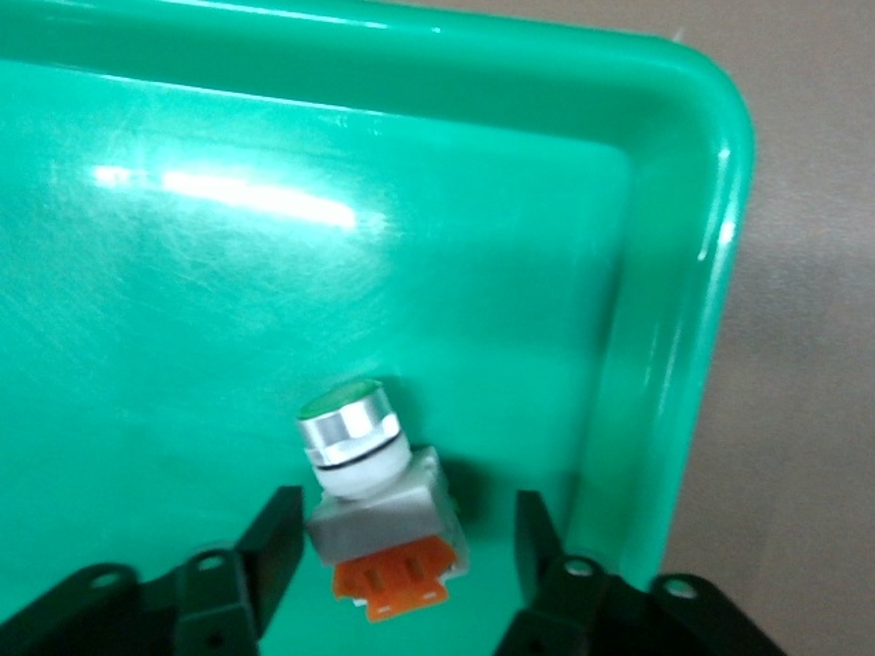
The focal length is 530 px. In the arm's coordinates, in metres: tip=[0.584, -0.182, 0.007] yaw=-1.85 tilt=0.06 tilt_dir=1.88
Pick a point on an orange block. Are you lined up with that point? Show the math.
Orange block: pixel (372, 513)
Where the gripper would land: (408, 534)
Offset right in the image ≈ -0.007 m
Offset up in the image ≈ 0.018 m
Image right, in the arm's axes = (cos(yaw), sin(yaw)) = (cos(-1.85), sin(-1.85)) = (-0.276, -0.961)
Image up, in the arm's axes = (-sin(yaw), cos(yaw)) = (0.961, -0.276)
Move = offset right * image right + offset up * image up = -0.007 * (-0.276, -0.961) + 0.018 * (0.961, -0.276) = (0.019, 0.002) m
Goal = tip + move = (0.584, -0.182) + (0.019, 0.002) = (0.603, -0.180) m
Distance to move = sqrt(0.019^2 + 0.002^2) = 0.019 m
Lined up (within 0.02 m)? 0.019 < 0.02, so yes
